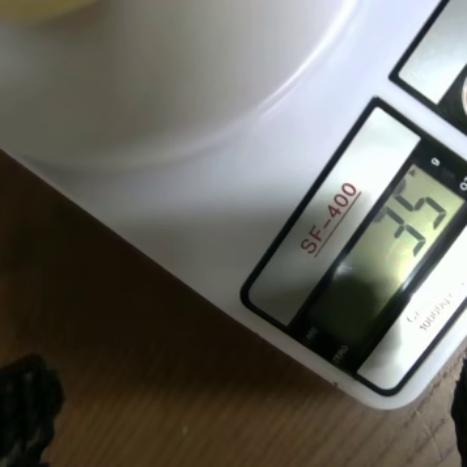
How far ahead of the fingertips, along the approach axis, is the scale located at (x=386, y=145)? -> 4.4 centimeters or so.
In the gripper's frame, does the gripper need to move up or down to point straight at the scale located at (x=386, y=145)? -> It's up.
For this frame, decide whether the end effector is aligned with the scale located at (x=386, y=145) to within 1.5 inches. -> No.
